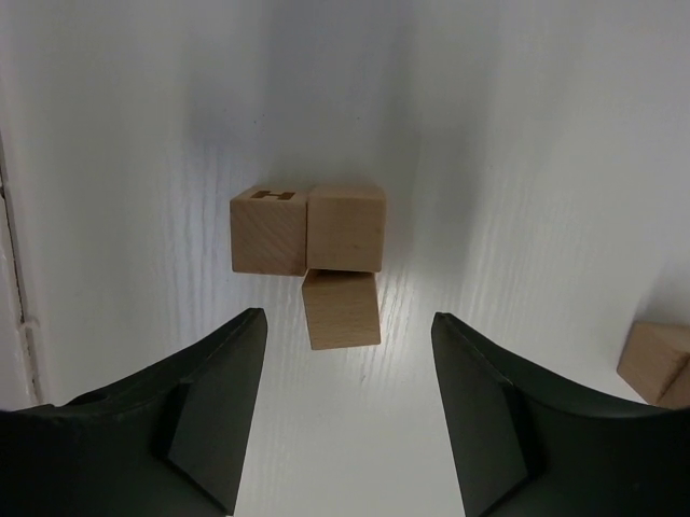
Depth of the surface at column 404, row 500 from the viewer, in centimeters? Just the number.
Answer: 24
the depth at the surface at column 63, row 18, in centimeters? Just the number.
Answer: 17
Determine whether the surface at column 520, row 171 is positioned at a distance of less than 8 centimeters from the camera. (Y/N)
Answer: N
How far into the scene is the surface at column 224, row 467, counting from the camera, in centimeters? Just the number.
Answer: 11
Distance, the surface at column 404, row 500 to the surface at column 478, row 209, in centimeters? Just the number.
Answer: 17
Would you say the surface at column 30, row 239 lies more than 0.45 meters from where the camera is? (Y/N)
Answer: N
